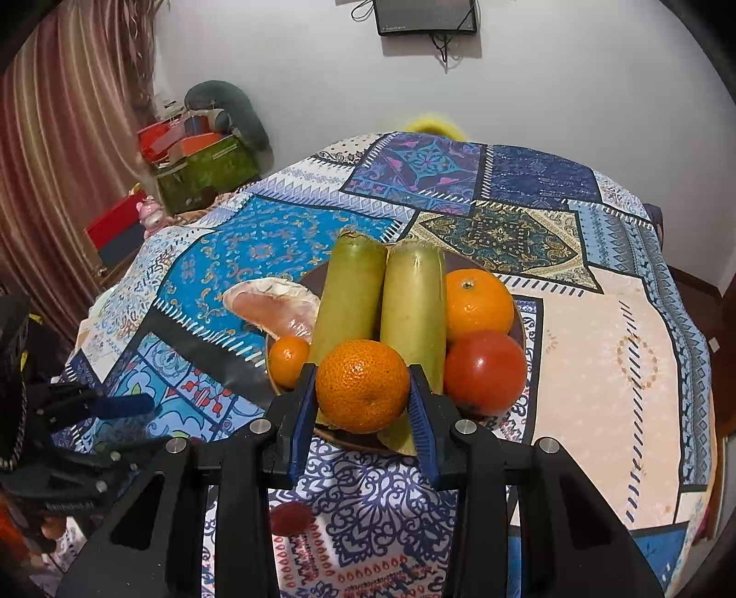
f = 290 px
> If a cord tied at the lens exactly reached the large orange at pixel (361, 382), would it be too short for the small orange at pixel (290, 352)? Format: JSON
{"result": "yes"}
> Compared with the large orange at pixel (361, 382), does the small orange at pixel (290, 352) need the focus ring turned more toward minimum focus? Format: JSON
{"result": "no"}
